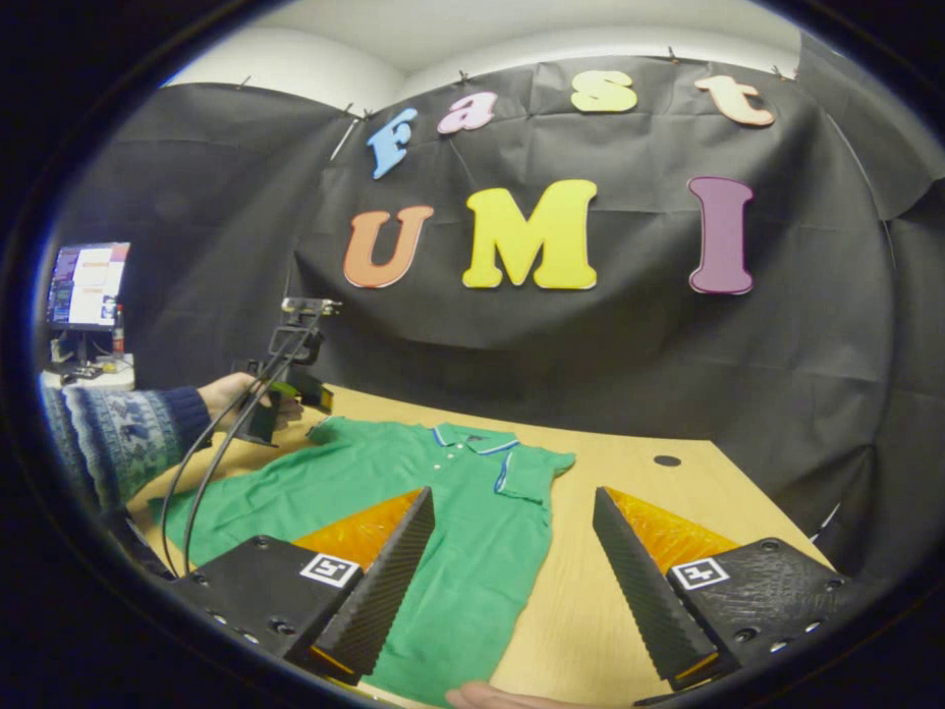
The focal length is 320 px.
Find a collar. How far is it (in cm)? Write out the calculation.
Location: (486, 442)
Opposite edges: (433, 434), (515, 446)
Span in pixels = √((515 - 433)² + (446 - 434)²) = 83 px
Actual span ≈ 15.4 cm
Distance from the camera = focal length × actual span / span in pixels = 320 × 15.4 / 83 = 59.4 cm
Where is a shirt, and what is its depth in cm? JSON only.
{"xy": [377, 457], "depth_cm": 46.6}
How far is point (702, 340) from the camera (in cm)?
61.4
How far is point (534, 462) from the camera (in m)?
0.501
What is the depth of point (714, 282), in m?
0.576
